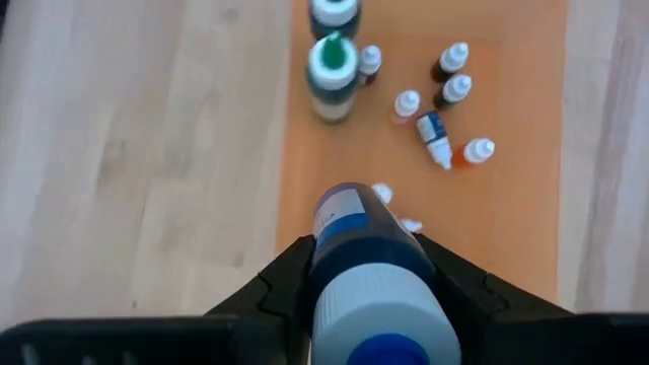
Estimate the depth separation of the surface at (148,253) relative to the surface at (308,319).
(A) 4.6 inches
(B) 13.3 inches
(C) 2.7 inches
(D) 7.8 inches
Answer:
(D) 7.8 inches
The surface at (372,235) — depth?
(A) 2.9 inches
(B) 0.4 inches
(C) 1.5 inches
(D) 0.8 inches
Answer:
(A) 2.9 inches
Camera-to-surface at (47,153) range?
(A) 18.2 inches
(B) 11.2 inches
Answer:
(B) 11.2 inches
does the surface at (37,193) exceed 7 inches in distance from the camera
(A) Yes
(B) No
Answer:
(A) Yes
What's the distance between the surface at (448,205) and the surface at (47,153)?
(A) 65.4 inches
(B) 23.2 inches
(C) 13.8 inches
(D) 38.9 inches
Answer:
(C) 13.8 inches
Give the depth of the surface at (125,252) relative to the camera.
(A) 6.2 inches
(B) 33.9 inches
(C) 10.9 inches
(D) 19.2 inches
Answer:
(C) 10.9 inches
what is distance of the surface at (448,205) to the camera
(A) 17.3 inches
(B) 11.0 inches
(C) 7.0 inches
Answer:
(B) 11.0 inches
